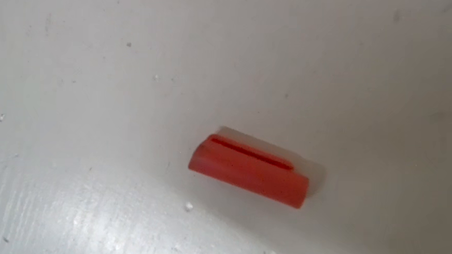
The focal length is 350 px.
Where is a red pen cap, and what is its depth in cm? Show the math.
Pixel: (225, 159)
Edges: (196, 149), (307, 189)
Size in pixels = √((307 - 196)² + (189 - 149)²) = 118 px
Physical size ≈ 4.1 cm
Distance from the camera = focal length · physical size / size in pixels = 350 · 4.1 / 118 = 12.2 cm
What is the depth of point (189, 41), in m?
0.135
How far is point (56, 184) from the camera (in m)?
0.154
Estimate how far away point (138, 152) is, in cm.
14.3
